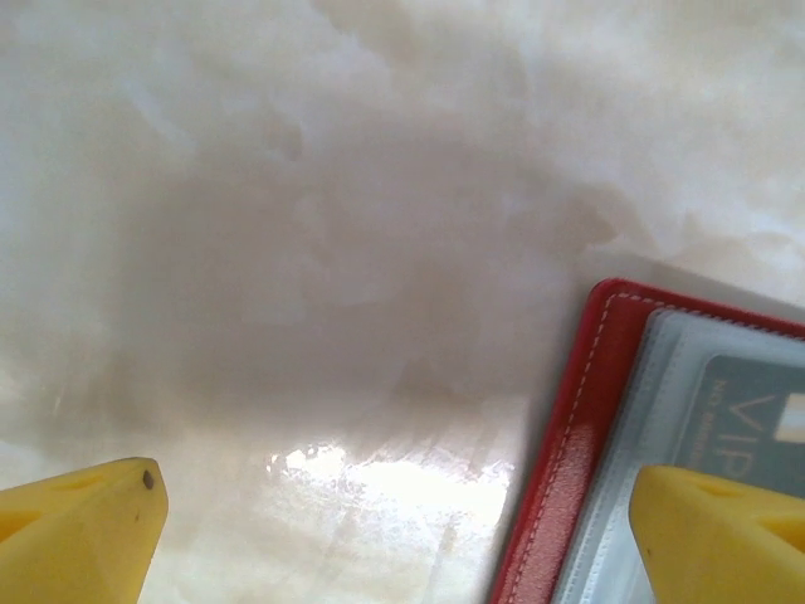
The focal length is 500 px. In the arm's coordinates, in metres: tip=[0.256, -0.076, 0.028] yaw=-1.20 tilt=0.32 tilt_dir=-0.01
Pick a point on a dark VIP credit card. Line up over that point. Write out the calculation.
Dark VIP credit card: at (745, 430)
Spot straight below the gripper: (387, 441)
Error right in the image ≈ 0.078 m
Error up in the image ≈ 0.005 m
Image right, in the arm's axes = (cos(yaw), sin(yaw)) = (cos(-1.20), sin(-1.20)) = (0.362, -0.932)
Image up, in the arm's axes = (-sin(yaw), cos(yaw)) = (0.932, 0.362)
Move = error right × image right + error up × image up = 0.078 × (0.362, -0.932) + 0.005 × (0.932, 0.362) = (0.033, -0.071) m
Goal = tip + move = (0.256, -0.076) + (0.033, -0.071) = (0.289, -0.147) m
Distance to move = √(0.033² + (-0.071)²) = 0.078 m
Already lined up (within 0.02 m)? 0.078 ≥ 0.02, so no
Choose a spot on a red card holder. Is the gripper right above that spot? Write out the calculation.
Red card holder: at (619, 307)
Spot straight below the gripper: (387, 441)
Error right in the image ≈ 0.050 m
Error up in the image ≈ 0.031 m
Image right, in the arm's axes = (cos(yaw), sin(yaw)) = (cos(-1.20), sin(-1.20)) = (0.362, -0.932)
Image up, in the arm's axes = (-sin(yaw), cos(yaw)) = (0.932, 0.362)
Move = error right × image right + error up × image up = 0.050 × (0.362, -0.932) + 0.031 × (0.932, 0.362) = (0.047, -0.035) m
Goal = tip + move = (0.256, -0.076) + (0.047, -0.035) = (0.303, -0.111) m
Distance to move = √(0.047² + (-0.035)²) = 0.059 m
Lined up (within 0.02 m)? 0.059 ≥ 0.02, so no
